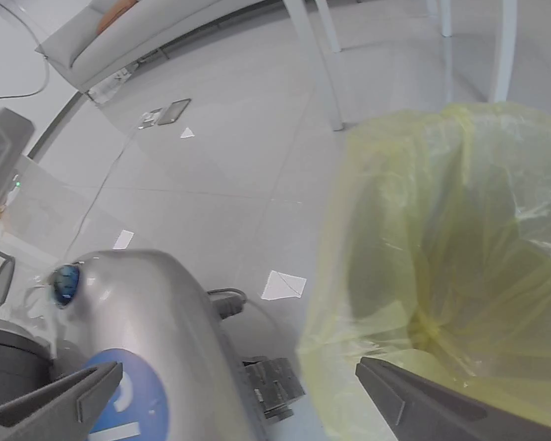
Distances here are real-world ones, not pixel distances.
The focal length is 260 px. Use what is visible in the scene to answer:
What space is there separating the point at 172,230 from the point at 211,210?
112 mm

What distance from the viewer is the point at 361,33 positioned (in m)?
0.757

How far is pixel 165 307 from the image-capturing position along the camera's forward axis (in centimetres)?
18.5

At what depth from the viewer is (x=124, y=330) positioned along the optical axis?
169mm

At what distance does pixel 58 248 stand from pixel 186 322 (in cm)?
100.9

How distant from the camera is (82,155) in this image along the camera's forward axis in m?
1.232

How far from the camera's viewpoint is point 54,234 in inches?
34.72

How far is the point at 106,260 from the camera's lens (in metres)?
0.223

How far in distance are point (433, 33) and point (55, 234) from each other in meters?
1.595

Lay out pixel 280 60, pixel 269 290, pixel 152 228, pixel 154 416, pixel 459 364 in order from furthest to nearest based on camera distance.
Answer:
pixel 280 60
pixel 152 228
pixel 269 290
pixel 459 364
pixel 154 416

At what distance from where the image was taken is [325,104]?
0.506 meters

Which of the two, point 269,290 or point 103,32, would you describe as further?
point 103,32

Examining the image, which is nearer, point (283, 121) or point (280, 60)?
point (283, 121)

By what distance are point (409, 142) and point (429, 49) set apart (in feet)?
2.228

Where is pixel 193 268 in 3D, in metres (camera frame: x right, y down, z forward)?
(-0.164, 0.096, 0.495)

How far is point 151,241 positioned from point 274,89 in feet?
1.866

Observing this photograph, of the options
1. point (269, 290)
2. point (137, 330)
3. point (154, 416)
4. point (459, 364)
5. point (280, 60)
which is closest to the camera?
point (154, 416)

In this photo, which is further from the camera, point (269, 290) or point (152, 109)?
point (152, 109)

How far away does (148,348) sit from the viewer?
160 millimetres

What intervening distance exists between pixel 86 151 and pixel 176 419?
162.3 centimetres

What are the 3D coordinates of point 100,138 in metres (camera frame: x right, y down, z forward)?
(-0.979, -0.485, 1.231)

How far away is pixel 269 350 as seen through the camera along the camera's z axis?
0.365 metres

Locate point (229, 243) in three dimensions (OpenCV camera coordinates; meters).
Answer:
(-0.089, 0.044, 0.495)
